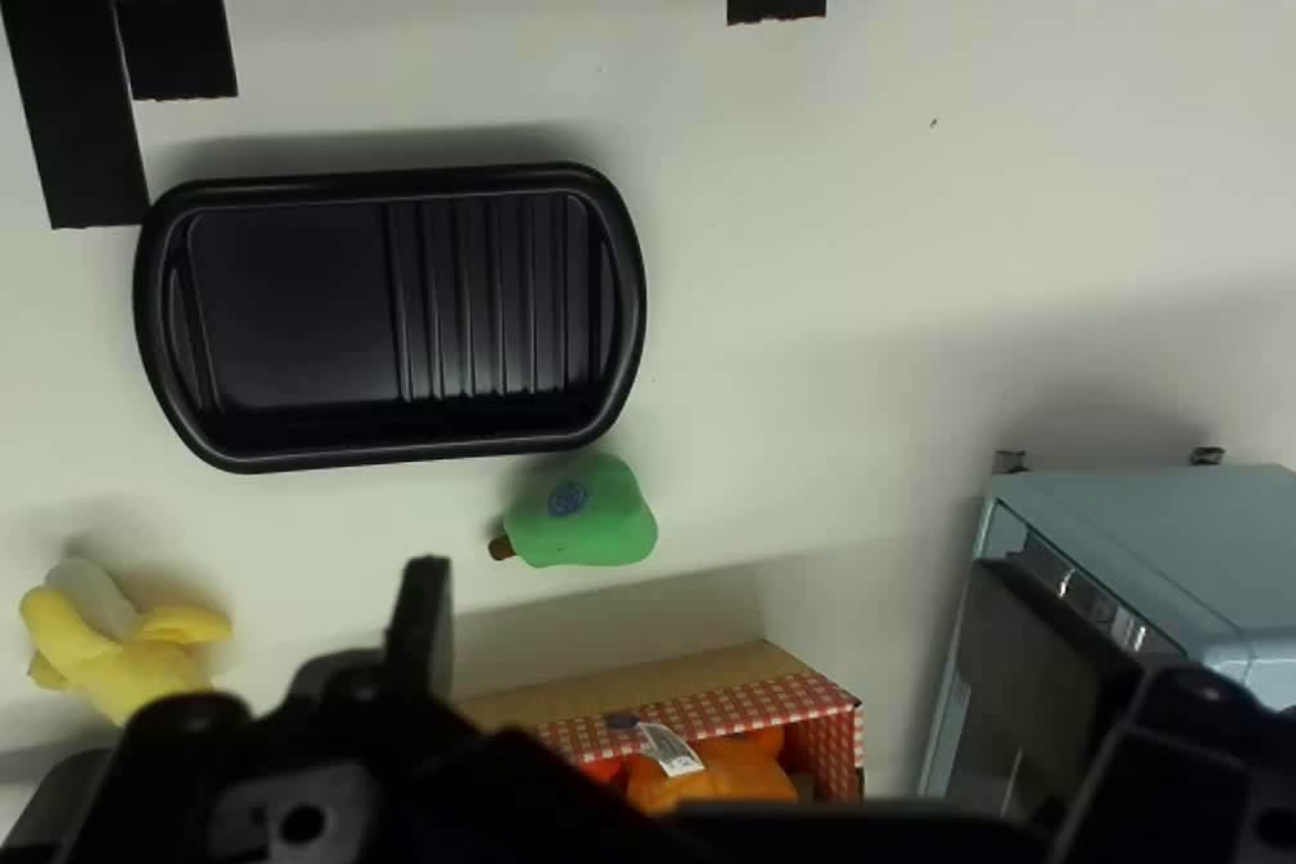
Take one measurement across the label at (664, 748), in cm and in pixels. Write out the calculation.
True size ≈ 3.9 cm
Endpoints: (637, 725), (694, 773)
Size in pixels = √((694 - 637)² + (773 - 725)²) = 75 px
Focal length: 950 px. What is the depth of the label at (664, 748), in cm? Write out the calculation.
Distance from the camera = focal length · true size / size in pixels = 950 · 3.9 / 75 = 49.4 cm
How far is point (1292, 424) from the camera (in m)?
0.60
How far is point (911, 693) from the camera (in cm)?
66.5
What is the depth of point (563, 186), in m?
0.47
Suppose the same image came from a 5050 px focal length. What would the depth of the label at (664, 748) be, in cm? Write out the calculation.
Distance from the camera = focal length · true size / size in pixels = 5050 · 3.9 / 75 = 262.6 cm
